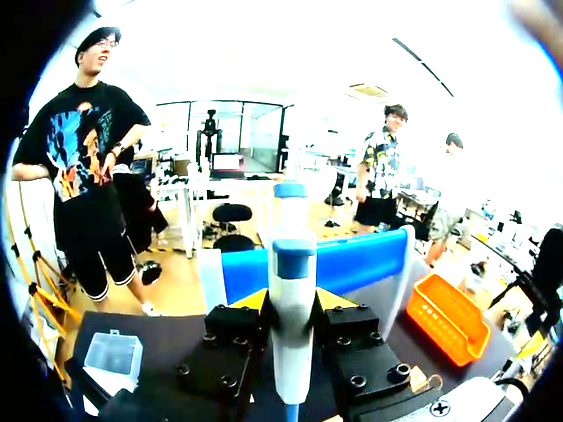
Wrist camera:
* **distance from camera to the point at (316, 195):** 1.6 m
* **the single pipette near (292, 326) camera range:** 0.1 m
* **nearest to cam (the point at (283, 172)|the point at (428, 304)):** The point at (428, 304)
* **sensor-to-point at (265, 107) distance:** 4.9 m
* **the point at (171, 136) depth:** 4.2 m
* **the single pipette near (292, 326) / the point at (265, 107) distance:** 6.0 m
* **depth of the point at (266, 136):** 5.4 m
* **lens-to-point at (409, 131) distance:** 4.4 m
